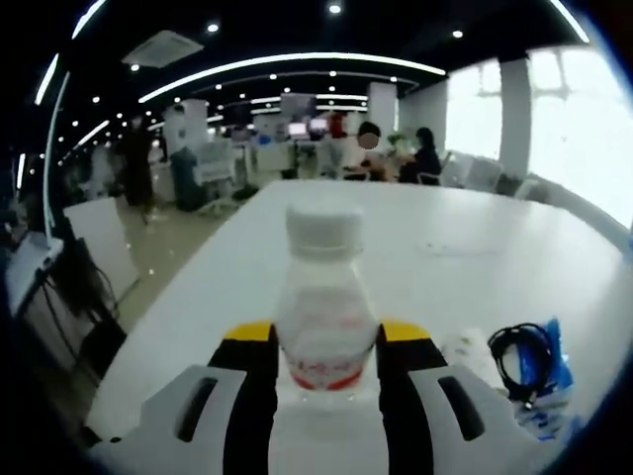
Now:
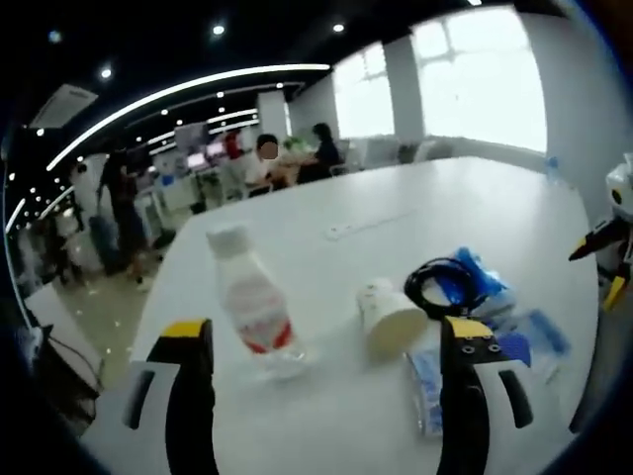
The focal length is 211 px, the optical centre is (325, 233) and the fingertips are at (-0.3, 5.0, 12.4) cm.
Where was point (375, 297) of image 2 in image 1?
[468, 356]
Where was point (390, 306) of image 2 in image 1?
[481, 372]
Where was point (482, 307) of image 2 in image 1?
[547, 397]
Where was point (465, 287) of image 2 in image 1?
[541, 366]
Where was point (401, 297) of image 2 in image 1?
[492, 364]
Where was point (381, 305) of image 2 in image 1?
[472, 368]
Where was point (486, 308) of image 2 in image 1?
[548, 399]
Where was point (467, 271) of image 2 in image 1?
[548, 347]
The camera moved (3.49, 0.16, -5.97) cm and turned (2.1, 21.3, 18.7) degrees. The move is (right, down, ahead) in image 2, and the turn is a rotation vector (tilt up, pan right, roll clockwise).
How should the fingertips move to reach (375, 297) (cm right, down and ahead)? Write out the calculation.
Match in image 1: (468, 356)
Lens distortion: too large to triangulate
Estimated depth: about 21.1 cm
Right of the camera: about 5.3 cm
Down from the camera: about 6.8 cm
Offset = (right, down, depth) - fingertips = (5.3, 6.8, 21.1) - (-0.3, 5.0, 12.4) = (5.6, 1.8, 8.7) cm
Would the fingertips close on that exact spot? no
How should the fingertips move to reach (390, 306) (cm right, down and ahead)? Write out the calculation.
Match in image 1: (481, 372)
Lens distortion: too large to triangulate
Estimated depth: about 18.6 cm
Right of the camera: about 6.2 cm
Down from the camera: about 7.0 cm
Offset = (right, down, depth) - fingertips = (6.2, 7.0, 18.6) - (-0.3, 5.0, 12.4) = (6.5, 2.0, 6.2) cm
Would the fingertips close on that exact spot? no
